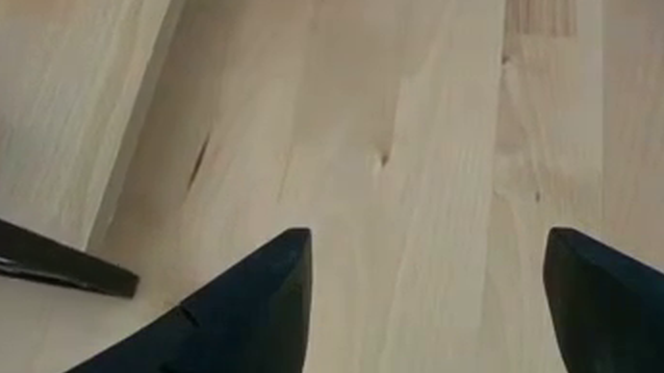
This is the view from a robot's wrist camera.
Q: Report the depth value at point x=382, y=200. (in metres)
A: about 0.279 m
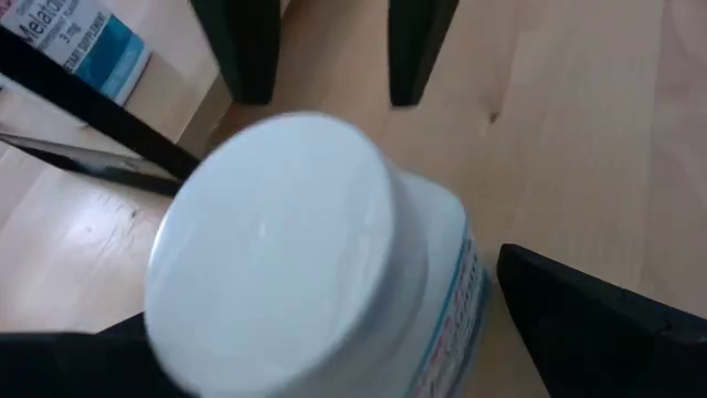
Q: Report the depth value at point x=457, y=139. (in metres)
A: about 0.141 m
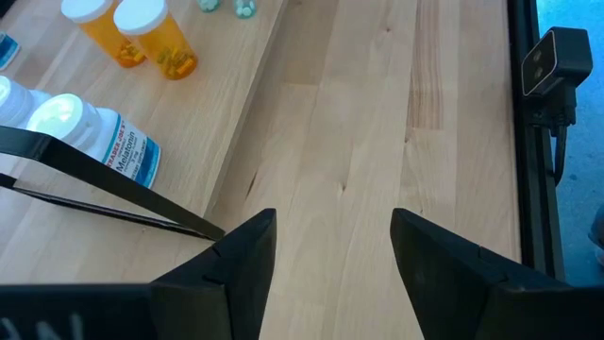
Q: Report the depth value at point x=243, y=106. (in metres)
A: about 0.278 m
